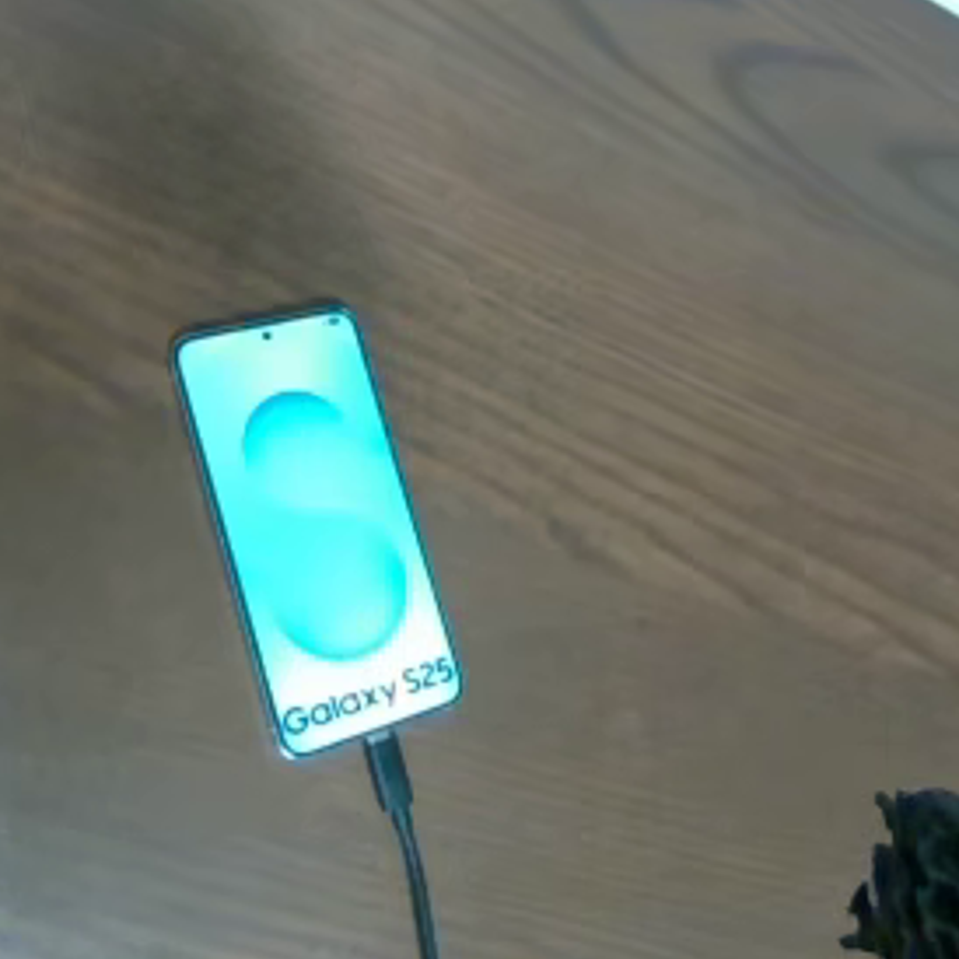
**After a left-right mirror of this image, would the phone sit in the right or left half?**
Right.

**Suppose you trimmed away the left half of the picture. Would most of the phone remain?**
No.

